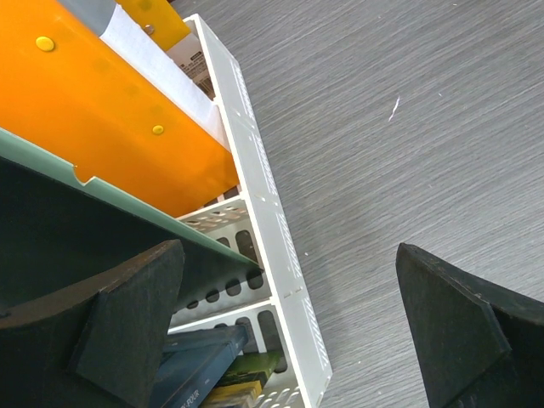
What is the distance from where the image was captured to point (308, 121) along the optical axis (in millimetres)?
363

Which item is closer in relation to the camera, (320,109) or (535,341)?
(535,341)

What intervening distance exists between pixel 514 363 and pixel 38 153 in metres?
0.175

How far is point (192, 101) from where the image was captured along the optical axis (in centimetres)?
27.1

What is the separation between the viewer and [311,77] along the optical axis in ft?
1.208

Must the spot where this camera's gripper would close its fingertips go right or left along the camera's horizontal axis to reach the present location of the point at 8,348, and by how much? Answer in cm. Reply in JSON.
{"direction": "left", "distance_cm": 4.9}

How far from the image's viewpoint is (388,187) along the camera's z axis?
0.333 meters

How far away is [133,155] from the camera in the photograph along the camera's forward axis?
280 mm

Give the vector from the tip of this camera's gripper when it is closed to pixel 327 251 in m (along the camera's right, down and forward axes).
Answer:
(0.046, 0.026, 0.194)

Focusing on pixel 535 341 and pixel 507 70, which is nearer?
pixel 535 341

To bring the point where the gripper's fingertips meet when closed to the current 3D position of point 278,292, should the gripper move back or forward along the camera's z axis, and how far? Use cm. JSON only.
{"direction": "forward", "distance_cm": 11.7}

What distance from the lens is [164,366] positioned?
11.88 inches

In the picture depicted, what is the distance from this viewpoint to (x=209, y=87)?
13.50 inches

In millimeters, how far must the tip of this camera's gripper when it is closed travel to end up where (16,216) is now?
125

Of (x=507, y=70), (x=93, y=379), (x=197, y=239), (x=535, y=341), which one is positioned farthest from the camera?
(x=507, y=70)

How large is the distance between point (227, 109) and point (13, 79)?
0.459 ft

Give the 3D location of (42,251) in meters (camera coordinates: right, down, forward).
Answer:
(-0.124, 0.026, 0.206)

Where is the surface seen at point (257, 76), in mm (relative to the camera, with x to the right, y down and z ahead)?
(-15, -133, 387)

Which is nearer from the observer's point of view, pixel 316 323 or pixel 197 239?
pixel 197 239

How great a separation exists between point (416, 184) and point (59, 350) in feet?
1.014

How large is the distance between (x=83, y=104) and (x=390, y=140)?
0.250 metres

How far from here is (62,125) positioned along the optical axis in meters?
0.236

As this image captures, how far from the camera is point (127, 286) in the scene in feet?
0.336

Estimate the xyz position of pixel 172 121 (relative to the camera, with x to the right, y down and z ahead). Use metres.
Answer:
(-0.071, -0.060, 0.269)

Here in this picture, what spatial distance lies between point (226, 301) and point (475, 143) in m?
0.275

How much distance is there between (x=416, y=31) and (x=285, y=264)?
0.254 m

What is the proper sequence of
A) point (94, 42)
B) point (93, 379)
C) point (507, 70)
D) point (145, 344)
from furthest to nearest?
point (507, 70), point (94, 42), point (145, 344), point (93, 379)
